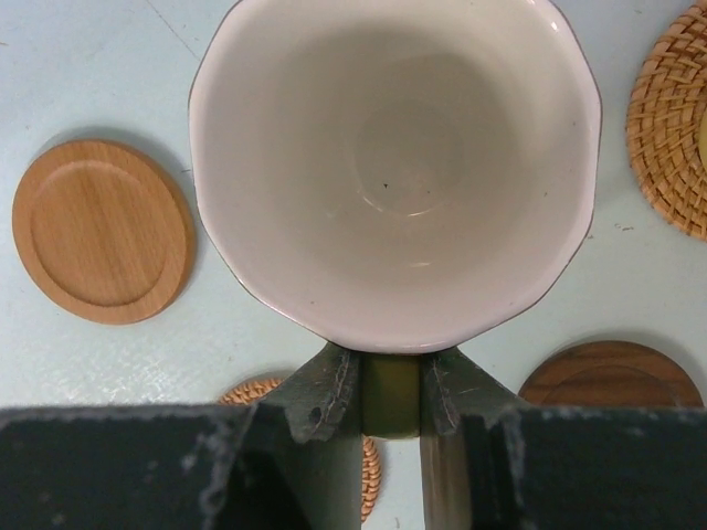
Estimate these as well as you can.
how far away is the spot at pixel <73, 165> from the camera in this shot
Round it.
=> approximately 9 in
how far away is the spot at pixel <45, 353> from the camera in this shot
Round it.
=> approximately 10 in
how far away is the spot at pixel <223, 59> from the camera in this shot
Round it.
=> approximately 4 in
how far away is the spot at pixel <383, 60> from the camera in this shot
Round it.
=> approximately 4 in
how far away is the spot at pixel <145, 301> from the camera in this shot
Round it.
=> approximately 9 in
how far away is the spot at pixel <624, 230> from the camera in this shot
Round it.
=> approximately 8 in
